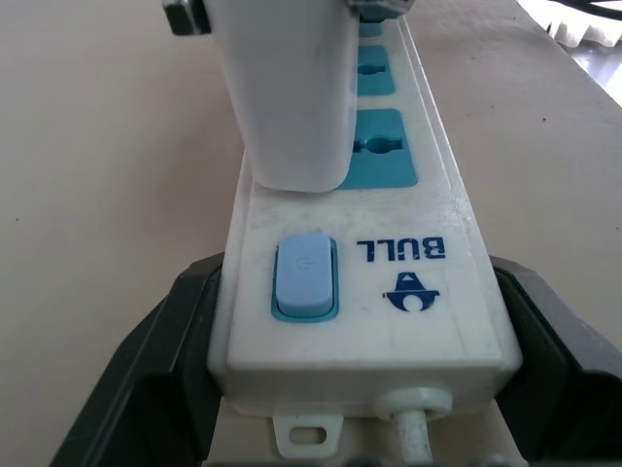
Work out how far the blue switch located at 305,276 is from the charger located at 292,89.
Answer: About 3.5 cm
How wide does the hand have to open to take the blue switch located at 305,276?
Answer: About 1.1 cm
